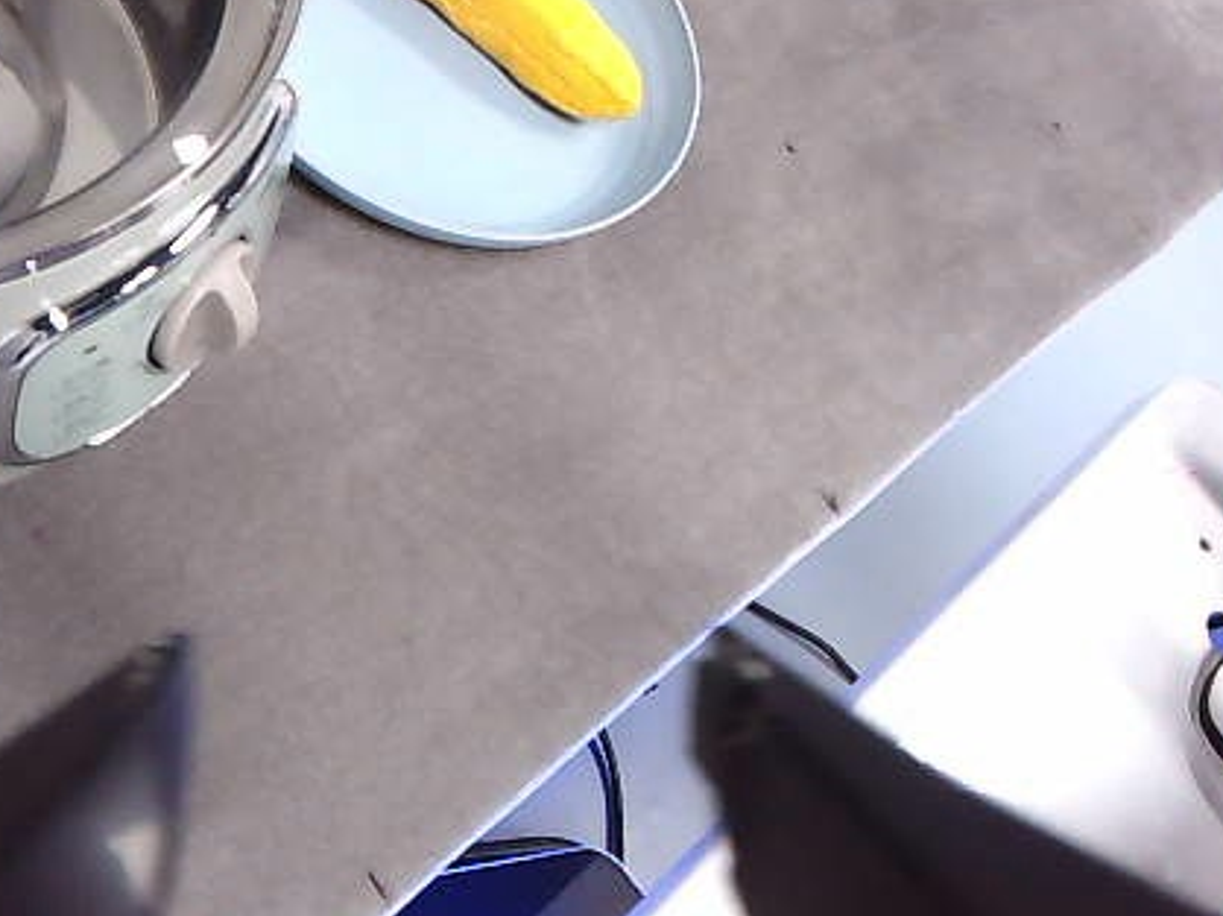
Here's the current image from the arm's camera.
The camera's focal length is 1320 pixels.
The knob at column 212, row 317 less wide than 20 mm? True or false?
False
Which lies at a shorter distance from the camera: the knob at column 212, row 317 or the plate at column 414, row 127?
The knob
